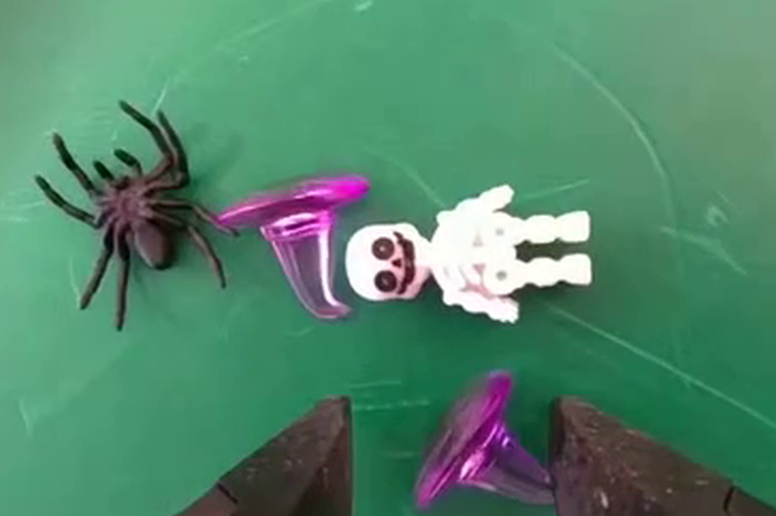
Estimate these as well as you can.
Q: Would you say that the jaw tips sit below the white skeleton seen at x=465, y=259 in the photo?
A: yes
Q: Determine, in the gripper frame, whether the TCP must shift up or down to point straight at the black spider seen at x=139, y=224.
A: up
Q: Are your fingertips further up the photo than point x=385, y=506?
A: yes
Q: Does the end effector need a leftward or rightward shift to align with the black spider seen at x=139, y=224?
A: left
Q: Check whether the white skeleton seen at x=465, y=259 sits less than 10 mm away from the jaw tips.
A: no
